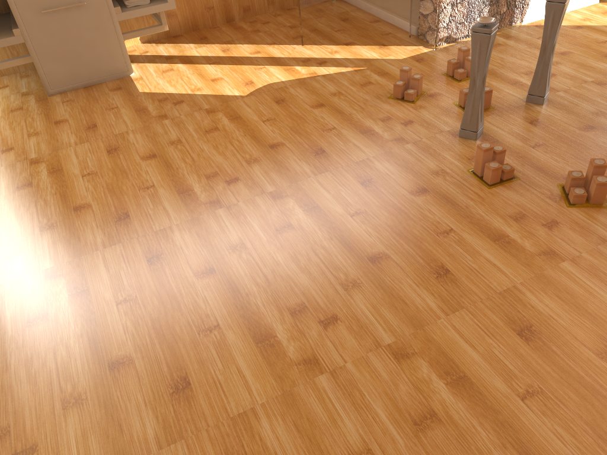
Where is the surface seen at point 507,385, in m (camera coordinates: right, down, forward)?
(0.50, 0.39, 1.30)

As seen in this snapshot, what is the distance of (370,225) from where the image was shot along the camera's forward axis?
5.98 ft

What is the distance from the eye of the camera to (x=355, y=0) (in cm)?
363

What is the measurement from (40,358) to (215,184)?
90 cm

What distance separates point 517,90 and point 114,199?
74.2 inches

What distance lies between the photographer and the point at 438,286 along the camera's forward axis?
158 cm

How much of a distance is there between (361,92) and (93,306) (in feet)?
5.37

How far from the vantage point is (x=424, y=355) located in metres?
1.39

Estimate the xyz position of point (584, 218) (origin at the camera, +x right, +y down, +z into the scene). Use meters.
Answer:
(0.94, -0.03, 1.75)

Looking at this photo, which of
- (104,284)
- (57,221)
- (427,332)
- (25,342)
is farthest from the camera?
(57,221)

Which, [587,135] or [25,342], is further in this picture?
[587,135]

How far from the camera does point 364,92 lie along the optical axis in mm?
2611

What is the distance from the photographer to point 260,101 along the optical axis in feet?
8.65

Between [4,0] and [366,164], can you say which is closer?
[366,164]

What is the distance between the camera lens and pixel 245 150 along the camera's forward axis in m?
2.28

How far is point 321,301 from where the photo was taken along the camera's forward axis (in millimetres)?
1569

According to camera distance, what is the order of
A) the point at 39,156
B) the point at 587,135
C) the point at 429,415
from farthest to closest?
1. the point at 39,156
2. the point at 587,135
3. the point at 429,415

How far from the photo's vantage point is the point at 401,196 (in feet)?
6.33

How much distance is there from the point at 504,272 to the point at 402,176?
1.94 feet

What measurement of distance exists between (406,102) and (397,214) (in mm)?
851

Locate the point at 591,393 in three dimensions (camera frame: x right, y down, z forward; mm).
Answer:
(696, 400, 1268)

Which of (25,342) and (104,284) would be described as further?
(104,284)

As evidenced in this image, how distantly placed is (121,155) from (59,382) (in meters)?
1.19
